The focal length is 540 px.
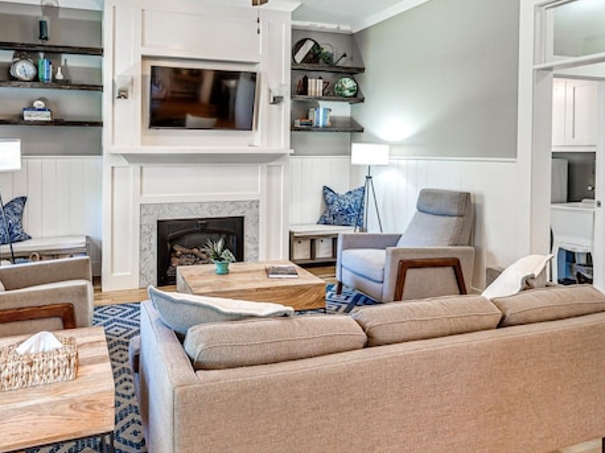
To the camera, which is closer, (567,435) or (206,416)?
(206,416)

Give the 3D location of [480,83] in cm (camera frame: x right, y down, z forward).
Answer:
(145, -117, 431)

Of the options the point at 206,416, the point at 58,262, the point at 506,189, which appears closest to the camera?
the point at 206,416

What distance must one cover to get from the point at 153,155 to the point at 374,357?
3815mm

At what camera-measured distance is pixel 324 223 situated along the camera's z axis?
6132 mm

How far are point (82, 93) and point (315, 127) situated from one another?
2404mm

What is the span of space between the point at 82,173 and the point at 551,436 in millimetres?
4717

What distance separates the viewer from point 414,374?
5.64 ft

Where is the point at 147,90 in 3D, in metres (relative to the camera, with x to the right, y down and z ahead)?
(-1.44, -1.27, 4.94)

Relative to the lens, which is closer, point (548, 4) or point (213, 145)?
point (548, 4)

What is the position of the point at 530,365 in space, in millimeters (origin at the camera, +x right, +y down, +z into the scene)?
(789, 478, 1884)

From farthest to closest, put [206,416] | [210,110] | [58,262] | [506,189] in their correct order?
1. [210,110]
2. [506,189]
3. [58,262]
4. [206,416]

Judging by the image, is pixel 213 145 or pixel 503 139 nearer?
pixel 503 139

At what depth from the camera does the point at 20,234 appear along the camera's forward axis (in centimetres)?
495

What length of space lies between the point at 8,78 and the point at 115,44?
3.66ft

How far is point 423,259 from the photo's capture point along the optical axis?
4003 mm

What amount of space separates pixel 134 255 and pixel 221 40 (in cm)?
221

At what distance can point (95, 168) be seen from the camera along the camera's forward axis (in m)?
5.36

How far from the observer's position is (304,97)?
18.9 ft

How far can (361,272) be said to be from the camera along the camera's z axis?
4287 millimetres

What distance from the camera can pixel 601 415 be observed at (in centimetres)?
206

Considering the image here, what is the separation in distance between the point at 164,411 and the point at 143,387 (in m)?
0.54

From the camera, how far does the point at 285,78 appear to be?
211 inches
